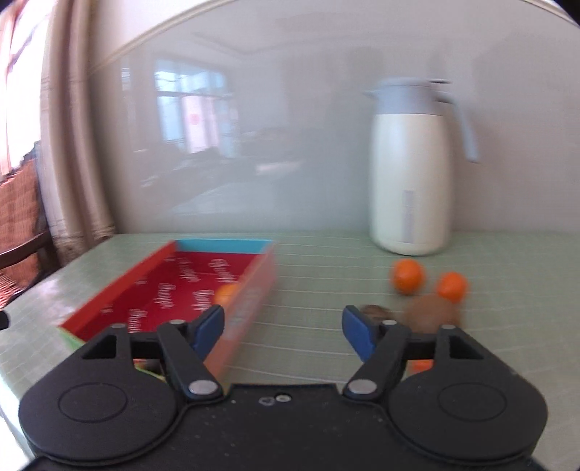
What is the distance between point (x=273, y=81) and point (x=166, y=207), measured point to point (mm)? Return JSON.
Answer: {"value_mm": 402}
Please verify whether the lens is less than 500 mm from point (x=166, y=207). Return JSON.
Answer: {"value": false}
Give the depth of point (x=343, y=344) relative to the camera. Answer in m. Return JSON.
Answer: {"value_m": 0.243}
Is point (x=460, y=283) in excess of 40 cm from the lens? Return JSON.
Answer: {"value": false}
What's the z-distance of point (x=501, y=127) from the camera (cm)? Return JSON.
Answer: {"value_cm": 34.4}
